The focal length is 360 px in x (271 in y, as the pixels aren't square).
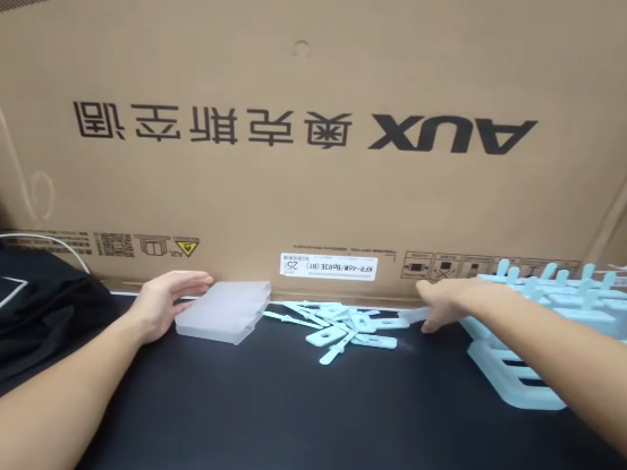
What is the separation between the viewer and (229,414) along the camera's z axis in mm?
283

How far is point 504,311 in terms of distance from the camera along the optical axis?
303 millimetres

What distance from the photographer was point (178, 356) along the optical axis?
1.225 ft

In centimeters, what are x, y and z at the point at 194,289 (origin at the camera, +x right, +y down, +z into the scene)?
(-17.4, 10.8, 51.2)

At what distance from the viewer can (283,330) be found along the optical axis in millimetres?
452

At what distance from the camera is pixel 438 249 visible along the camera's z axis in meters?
0.533

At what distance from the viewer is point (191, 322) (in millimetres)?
415

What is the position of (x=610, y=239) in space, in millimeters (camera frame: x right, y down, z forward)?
(413, 14, 518)

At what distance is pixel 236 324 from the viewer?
40.4cm

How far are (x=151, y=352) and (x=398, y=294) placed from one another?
361 millimetres

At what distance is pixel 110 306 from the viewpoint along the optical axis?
0.477 meters

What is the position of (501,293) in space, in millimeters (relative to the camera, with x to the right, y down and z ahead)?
(176, 74, 331)

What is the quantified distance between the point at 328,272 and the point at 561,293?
0.306m

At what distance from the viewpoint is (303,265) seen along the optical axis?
21.22 inches
